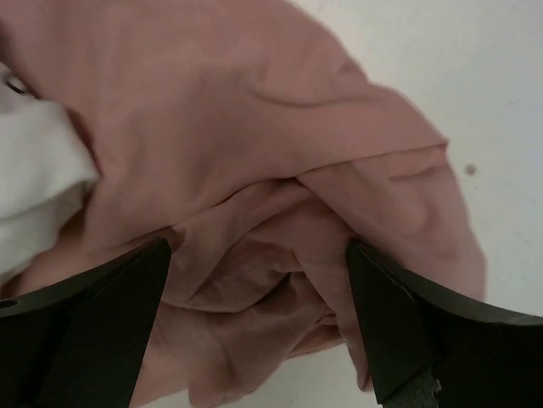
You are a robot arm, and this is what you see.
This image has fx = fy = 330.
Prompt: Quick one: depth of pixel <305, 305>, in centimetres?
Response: 17 cm

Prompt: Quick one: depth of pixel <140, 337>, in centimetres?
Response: 12 cm

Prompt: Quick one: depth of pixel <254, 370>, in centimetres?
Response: 17 cm

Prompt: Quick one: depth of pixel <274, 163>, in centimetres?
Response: 15 cm

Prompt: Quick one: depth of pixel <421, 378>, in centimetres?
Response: 8 cm

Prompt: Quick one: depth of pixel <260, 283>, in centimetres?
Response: 16 cm

